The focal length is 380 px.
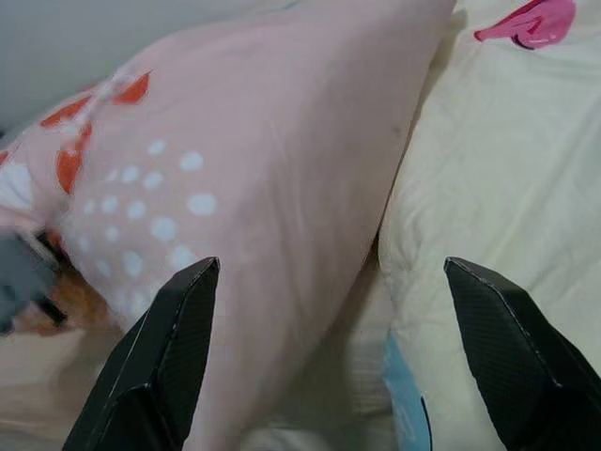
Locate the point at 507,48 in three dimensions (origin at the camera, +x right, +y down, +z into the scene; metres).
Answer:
(0.163, -0.138, 0.298)

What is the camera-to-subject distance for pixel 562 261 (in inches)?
7.17

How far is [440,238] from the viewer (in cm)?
21.6

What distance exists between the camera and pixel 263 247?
191 millimetres

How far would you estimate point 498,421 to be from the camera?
8.2 cm

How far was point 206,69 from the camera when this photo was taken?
0.260m

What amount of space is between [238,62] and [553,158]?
0.201m

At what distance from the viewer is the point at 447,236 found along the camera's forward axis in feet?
0.702

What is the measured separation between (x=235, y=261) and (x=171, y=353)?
0.110 meters

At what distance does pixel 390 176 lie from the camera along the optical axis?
0.854 feet

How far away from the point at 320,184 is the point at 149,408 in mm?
161

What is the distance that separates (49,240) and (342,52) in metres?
0.235

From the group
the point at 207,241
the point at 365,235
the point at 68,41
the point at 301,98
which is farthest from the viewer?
the point at 68,41

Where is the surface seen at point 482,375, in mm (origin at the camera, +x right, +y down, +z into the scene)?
(43, 36, 90)

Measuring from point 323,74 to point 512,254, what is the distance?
14.5 cm

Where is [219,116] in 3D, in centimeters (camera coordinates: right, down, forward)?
(-4.8, -6.2, 22.3)

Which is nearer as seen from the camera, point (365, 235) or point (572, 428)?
point (572, 428)

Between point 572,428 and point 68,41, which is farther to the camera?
point 68,41

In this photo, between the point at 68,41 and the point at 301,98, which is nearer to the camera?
the point at 301,98

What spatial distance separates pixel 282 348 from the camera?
195 millimetres

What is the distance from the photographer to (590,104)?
0.763 ft

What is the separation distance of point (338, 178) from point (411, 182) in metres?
0.057

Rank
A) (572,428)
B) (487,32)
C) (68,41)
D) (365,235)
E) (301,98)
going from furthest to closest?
1. (68,41)
2. (487,32)
3. (365,235)
4. (301,98)
5. (572,428)
